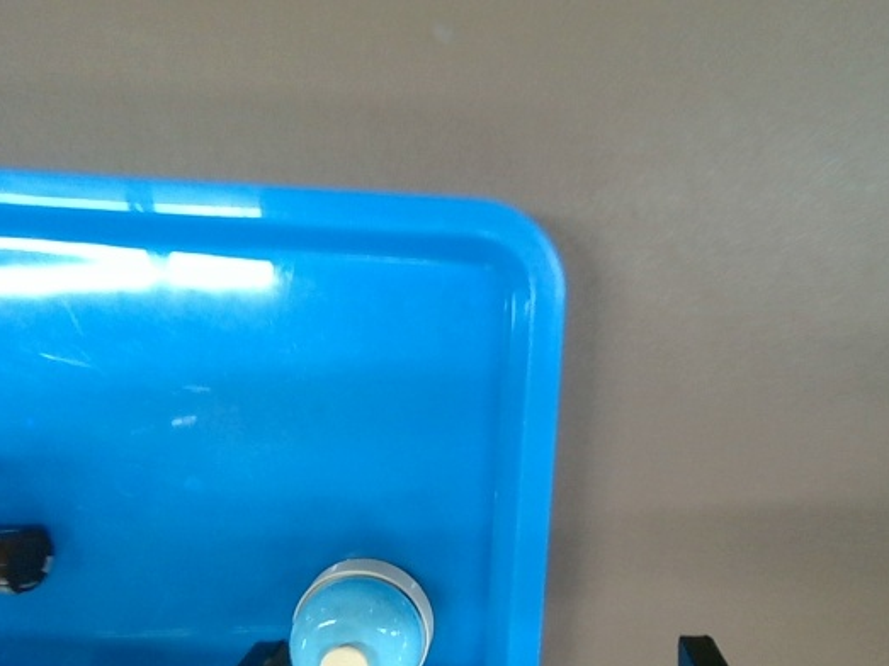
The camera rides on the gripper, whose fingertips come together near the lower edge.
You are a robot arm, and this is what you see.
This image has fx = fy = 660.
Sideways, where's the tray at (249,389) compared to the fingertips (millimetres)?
113 mm left
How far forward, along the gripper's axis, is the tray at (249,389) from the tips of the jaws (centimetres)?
13.9 cm
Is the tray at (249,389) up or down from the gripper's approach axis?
up
